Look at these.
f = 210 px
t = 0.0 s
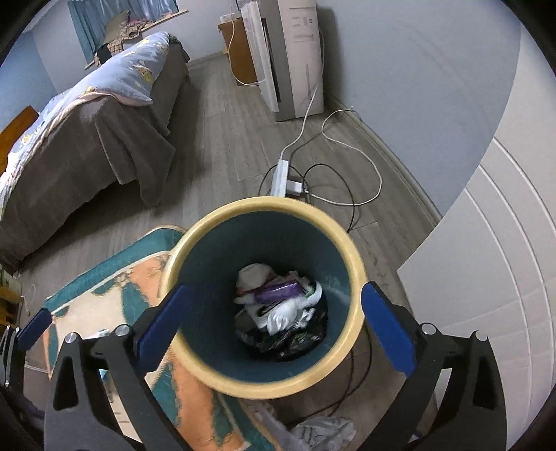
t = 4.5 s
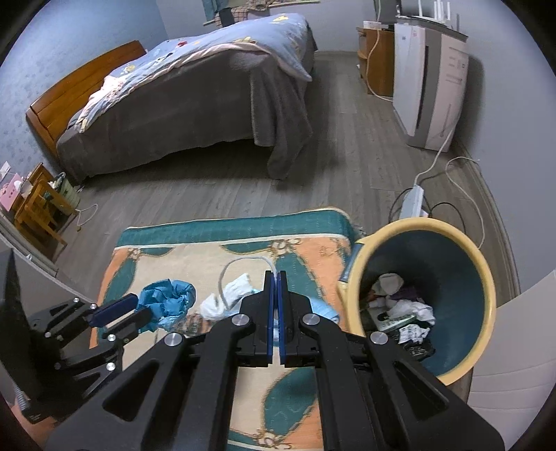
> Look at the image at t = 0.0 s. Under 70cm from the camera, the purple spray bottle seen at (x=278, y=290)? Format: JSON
{"result": true}
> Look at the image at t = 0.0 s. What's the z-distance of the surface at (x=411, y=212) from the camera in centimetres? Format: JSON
{"result_cm": 54.1}
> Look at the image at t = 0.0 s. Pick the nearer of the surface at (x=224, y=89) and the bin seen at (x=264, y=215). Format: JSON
{"result": "bin seen at (x=264, y=215)"}
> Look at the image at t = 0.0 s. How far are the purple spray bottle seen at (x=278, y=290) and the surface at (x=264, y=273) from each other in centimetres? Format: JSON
{"result_cm": 4.4}
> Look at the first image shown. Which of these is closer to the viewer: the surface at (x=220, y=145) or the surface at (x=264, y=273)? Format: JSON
{"result": "surface at (x=264, y=273)"}
